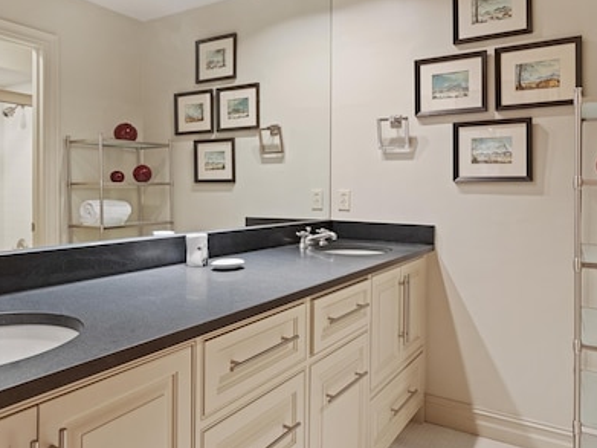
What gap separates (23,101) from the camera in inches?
53.7

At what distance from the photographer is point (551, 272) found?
2.27 m

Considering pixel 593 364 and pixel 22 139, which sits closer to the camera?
pixel 22 139

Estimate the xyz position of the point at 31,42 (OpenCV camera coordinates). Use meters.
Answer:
(-0.79, -0.54, 1.38)

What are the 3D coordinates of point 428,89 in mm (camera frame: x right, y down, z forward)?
(626, -659, 2431)

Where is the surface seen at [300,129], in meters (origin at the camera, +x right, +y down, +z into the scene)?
(0.00, -0.51, 2.61)

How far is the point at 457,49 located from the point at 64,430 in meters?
2.26

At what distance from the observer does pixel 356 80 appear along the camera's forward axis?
2.64 meters

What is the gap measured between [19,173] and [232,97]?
114 cm

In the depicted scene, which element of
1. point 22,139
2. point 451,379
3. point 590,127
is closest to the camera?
point 22,139

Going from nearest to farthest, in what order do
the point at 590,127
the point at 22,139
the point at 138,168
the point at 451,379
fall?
the point at 22,139 < the point at 138,168 < the point at 590,127 < the point at 451,379

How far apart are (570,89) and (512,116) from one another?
0.24 meters

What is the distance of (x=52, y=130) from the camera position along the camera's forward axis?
56.9 inches

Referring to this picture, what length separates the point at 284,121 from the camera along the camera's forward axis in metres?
2.54

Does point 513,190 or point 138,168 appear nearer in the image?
point 138,168

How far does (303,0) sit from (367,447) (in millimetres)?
2145

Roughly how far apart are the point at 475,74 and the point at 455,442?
5.58 ft

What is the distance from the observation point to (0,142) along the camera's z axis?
1.29 m

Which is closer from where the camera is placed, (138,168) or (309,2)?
(138,168)

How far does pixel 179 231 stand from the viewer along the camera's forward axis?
1962 millimetres

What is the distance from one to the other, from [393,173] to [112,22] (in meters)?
1.53

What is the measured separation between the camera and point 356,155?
105 inches

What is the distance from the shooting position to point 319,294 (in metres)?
1.56
